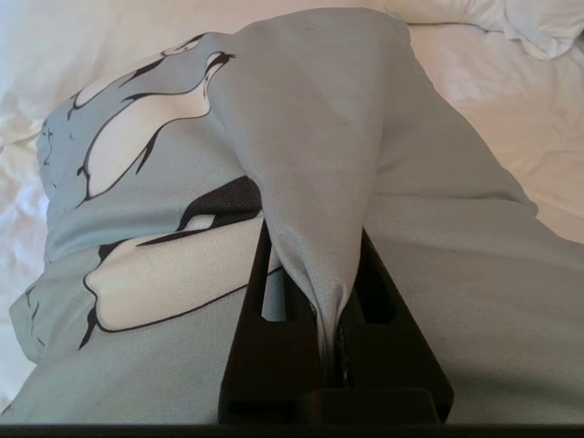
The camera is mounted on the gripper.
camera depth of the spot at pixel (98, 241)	0.171m
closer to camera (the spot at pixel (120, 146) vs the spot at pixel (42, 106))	the spot at pixel (120, 146)
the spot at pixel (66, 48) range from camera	0.626m
